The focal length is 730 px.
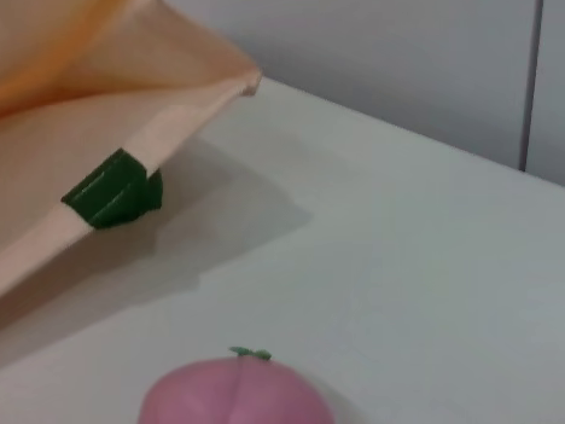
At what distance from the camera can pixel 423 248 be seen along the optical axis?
0.432 metres

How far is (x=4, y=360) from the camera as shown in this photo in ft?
1.315

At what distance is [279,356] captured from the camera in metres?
0.378

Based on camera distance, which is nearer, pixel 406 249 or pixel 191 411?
pixel 191 411

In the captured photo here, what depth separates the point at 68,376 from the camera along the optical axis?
38.6 centimetres

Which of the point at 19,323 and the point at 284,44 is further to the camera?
the point at 284,44

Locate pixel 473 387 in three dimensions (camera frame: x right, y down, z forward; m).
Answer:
(0.092, 0.085, 0.349)

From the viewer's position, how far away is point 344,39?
56.0 cm

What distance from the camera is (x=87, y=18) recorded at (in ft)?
1.448

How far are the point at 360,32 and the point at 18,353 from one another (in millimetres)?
323

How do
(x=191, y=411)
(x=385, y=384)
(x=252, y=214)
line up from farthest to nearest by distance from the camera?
(x=252, y=214) → (x=385, y=384) → (x=191, y=411)

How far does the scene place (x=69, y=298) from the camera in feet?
1.422

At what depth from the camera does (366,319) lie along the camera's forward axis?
392mm

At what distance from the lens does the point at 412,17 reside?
50.4cm

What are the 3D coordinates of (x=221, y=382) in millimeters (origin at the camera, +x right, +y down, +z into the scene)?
(-23, 66, 280)

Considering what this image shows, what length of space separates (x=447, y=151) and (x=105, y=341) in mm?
260

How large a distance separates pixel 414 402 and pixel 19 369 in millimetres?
209

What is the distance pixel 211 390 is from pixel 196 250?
18.5cm

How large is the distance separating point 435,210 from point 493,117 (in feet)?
0.305

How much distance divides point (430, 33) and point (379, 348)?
9.25 inches

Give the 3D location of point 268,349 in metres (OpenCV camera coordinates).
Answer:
(-0.007, 0.073, 0.383)

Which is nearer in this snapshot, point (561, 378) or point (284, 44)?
point (561, 378)

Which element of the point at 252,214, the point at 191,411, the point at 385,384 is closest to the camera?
the point at 191,411
